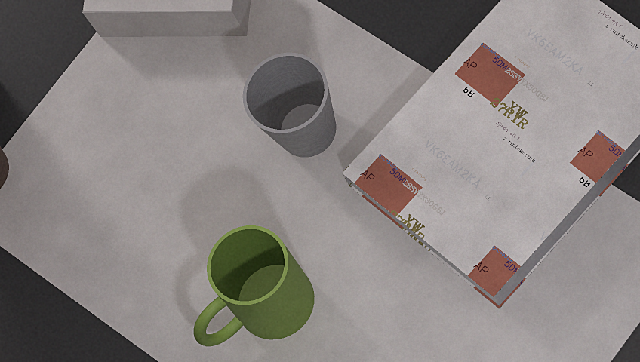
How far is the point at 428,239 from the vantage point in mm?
1815

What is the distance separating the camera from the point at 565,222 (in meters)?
1.811

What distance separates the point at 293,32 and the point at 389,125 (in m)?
0.144

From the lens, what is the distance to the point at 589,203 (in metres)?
1.824

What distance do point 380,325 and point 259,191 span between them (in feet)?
0.531

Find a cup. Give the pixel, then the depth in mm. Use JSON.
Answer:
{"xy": [291, 103], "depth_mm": 1908}

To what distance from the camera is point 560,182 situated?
180.8 centimetres

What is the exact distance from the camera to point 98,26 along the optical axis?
6.438 feet

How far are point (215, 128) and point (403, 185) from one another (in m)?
0.188

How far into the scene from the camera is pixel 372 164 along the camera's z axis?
1850 millimetres

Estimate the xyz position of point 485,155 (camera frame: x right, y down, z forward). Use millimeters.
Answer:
(134, -21, 1830)

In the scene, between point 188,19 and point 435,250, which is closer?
point 435,250

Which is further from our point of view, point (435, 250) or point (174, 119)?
point (174, 119)

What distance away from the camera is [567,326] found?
1797 millimetres

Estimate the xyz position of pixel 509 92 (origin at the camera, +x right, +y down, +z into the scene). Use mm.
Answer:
(155, -73, 1846)

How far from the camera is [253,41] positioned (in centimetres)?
195.0

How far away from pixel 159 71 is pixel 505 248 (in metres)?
0.362
